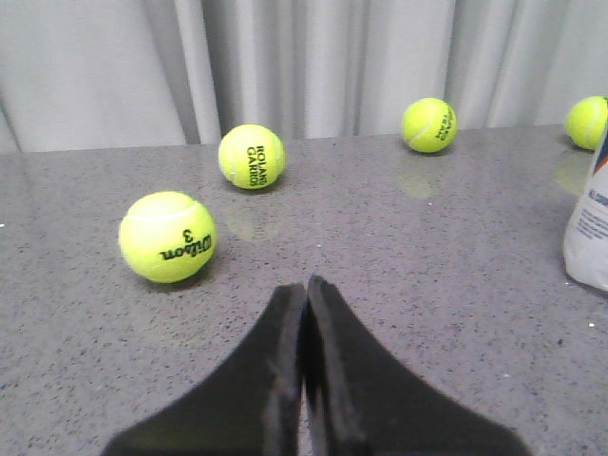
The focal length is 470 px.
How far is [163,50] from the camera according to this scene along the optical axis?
55.0 cm

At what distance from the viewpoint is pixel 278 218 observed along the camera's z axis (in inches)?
17.25

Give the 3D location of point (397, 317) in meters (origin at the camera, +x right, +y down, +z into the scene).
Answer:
(0.064, 0.075, 0.323)

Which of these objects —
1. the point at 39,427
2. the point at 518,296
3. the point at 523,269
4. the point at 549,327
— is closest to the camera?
the point at 39,427

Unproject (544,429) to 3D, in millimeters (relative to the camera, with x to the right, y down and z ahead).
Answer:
(127, 117, 250)

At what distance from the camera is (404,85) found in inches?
23.66

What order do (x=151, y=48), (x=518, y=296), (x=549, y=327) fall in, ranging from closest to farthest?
(x=549, y=327) < (x=518, y=296) < (x=151, y=48)

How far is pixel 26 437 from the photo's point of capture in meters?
0.244

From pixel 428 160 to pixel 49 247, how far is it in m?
0.406

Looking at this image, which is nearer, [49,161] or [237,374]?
[237,374]

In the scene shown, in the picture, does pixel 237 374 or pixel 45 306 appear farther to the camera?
pixel 45 306

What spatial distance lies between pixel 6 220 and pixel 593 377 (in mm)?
478

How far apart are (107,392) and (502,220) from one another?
1.158ft

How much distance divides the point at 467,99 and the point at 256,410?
629 mm

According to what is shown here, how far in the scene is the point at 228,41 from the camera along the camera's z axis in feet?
1.832

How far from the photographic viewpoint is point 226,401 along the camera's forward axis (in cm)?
6.5

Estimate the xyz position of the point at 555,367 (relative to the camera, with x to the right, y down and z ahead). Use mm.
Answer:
(152, 96, 287)

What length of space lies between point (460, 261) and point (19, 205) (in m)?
0.411

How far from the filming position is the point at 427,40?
1.873 ft

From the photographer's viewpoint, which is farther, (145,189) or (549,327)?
(145,189)

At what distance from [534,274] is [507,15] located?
354 millimetres

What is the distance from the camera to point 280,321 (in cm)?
9.2

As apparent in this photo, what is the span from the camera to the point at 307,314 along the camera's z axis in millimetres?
106
